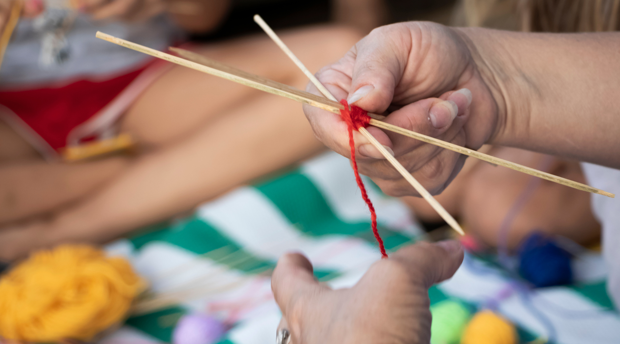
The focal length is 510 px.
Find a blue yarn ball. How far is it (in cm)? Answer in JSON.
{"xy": [544, 261], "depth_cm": 35.8}
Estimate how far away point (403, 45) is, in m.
0.226
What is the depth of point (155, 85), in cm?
48.7
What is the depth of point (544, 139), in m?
0.249
